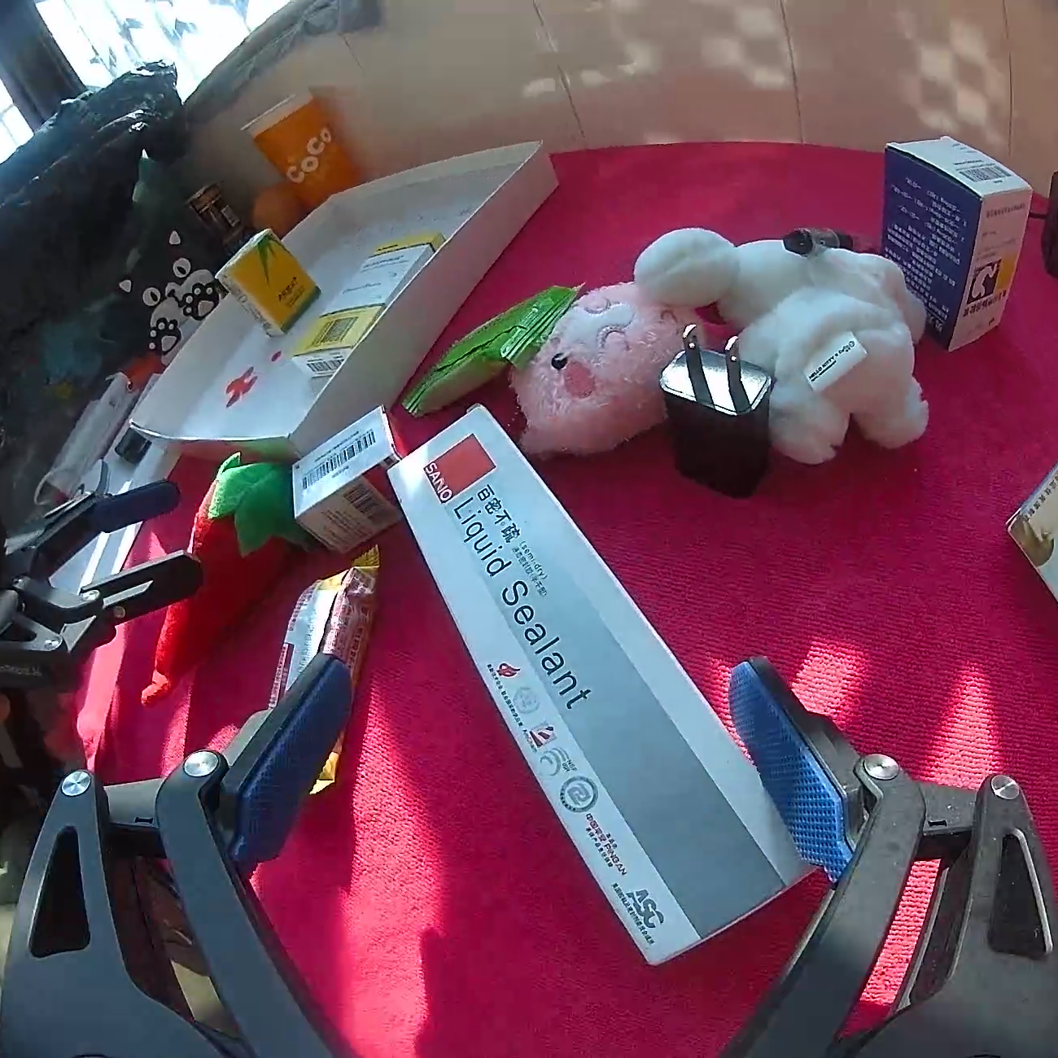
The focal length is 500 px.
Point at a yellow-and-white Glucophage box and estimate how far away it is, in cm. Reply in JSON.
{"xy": [263, 273], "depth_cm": 29.4}
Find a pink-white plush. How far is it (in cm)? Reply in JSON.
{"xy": [588, 391], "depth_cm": 15.3}
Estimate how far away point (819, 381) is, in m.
0.121
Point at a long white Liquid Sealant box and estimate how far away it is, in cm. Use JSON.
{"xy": [675, 824], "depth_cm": 8.9}
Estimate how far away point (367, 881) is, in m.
0.128
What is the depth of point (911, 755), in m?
0.098
